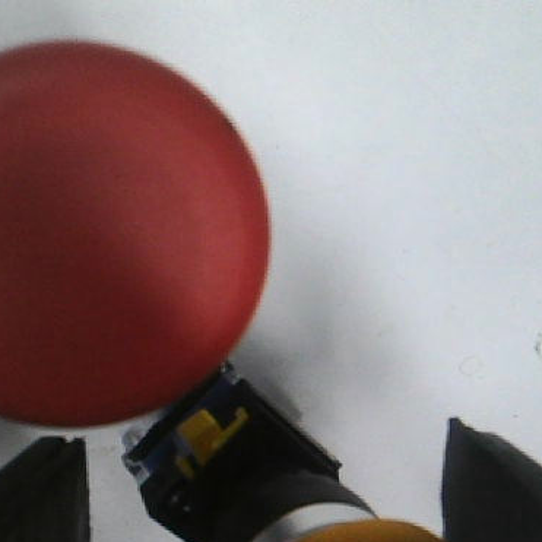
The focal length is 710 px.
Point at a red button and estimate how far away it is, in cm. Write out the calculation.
Pixel: (67, 222)
Endpoints: (69, 43), (69, 424)
Size in the image = 424 - 43 = 381 px
Physical size: about 3.6 cm
Distance = focal length * physical size / size in the image = 710 * 3.6 / 381 = 6.7 cm
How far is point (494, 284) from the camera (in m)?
0.18
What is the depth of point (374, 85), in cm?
15.3
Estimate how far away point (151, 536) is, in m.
0.17
